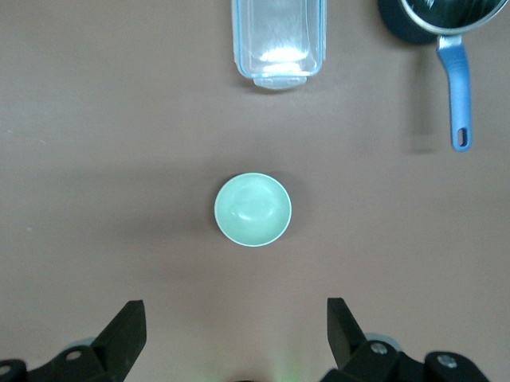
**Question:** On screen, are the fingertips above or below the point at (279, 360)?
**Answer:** In the image, the fingertips are above the point at (279, 360).

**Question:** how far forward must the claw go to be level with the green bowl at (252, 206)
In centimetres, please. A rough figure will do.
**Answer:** 41 centimetres ahead.

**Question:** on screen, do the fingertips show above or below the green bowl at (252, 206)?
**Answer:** In the photo, the fingertips are below the green bowl at (252, 206).

